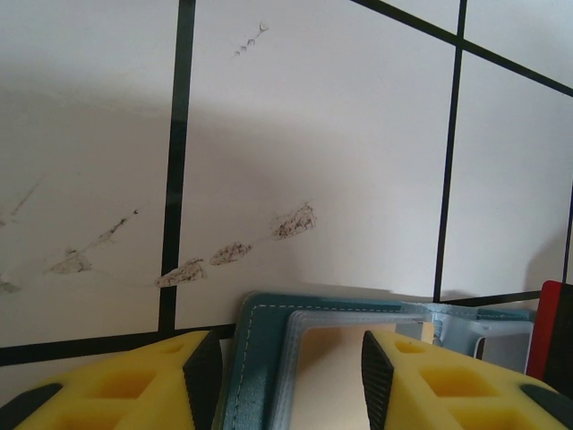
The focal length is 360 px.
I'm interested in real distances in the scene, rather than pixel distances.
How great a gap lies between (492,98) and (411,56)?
4.8 cm

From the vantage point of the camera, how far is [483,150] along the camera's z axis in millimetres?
142

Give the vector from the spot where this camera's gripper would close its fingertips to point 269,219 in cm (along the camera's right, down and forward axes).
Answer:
(-0.6, -3.4, 0.5)

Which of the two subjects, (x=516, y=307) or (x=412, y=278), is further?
(x=516, y=307)

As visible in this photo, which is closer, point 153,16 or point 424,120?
point 153,16

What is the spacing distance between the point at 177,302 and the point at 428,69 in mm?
113

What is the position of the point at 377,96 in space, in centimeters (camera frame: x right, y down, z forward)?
(3.0, -3.9, 11.4)

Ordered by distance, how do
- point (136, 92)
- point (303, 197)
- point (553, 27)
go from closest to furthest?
point (136, 92) → point (303, 197) → point (553, 27)

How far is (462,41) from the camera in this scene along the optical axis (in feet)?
0.43

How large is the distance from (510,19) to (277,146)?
123mm

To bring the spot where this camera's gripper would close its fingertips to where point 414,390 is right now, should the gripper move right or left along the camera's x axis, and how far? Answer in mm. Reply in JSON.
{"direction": "right", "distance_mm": 21}

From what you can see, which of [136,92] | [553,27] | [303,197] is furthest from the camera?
[553,27]

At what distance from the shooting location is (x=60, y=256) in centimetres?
7.5

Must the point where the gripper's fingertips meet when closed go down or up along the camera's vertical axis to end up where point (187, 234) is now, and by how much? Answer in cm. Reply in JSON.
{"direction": "up", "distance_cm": 3.0}

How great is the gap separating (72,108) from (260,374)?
7.9cm

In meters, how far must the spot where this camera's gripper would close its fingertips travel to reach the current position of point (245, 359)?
0.01

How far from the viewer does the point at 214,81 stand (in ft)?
0.29

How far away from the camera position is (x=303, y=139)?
0.335 feet

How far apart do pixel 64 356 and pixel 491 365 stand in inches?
3.55

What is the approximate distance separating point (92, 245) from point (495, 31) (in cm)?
16.4

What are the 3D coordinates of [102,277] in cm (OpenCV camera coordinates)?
(-4.1, 1.4, 8.0)

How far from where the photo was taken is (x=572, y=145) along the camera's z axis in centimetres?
17.7

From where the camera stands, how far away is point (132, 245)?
0.269ft

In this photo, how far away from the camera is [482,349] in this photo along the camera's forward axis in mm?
137

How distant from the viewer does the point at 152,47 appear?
3.19 inches

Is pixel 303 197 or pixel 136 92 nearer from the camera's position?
pixel 136 92

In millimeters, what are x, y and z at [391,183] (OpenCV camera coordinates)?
(36, -11, 120)
